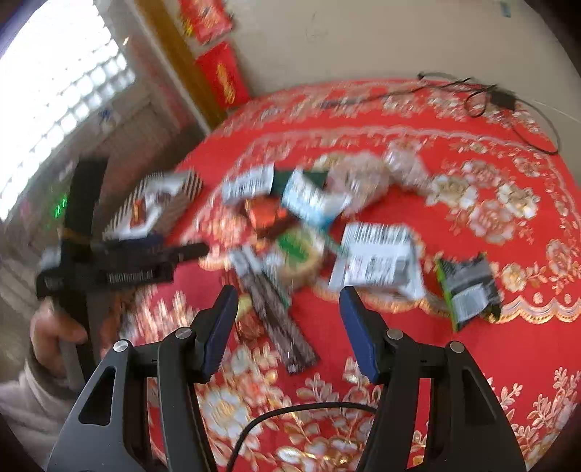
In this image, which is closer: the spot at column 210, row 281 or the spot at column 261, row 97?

The spot at column 210, row 281.

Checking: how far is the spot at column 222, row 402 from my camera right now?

About 15.2 cm.

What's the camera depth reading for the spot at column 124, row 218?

About 42.7 cm.

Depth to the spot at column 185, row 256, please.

About 18.0 cm.

